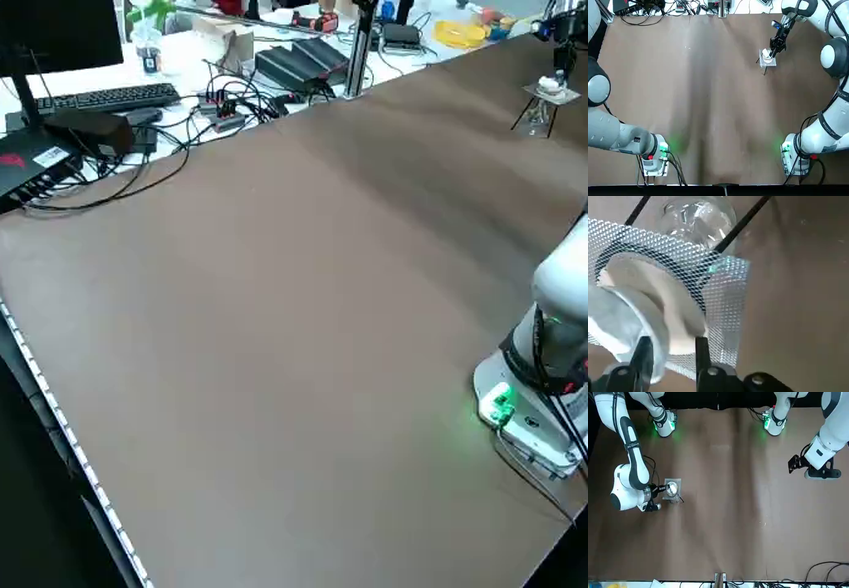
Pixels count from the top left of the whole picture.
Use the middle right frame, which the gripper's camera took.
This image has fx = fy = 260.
**Does the crucible at <601, 311> appear on the left or right relative to the tool tip?**
left

**In the eye-in-hand camera, how far vertically is the crucible at <601, 311> from the gripper's approach line?**
25 millimetres up

